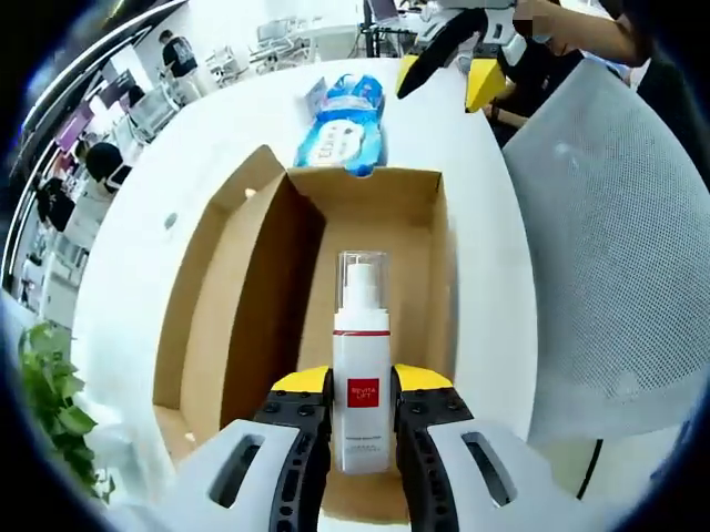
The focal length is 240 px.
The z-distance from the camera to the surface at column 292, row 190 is 22.5 cm.
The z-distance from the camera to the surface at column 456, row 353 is 21.5 cm.
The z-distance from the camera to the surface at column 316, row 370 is 10.2 cm.
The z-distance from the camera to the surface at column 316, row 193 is 23.6 cm.
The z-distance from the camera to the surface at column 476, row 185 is 29.6 cm.
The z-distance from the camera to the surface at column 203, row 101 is 62.2 cm.
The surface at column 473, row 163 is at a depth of 31.4 cm.
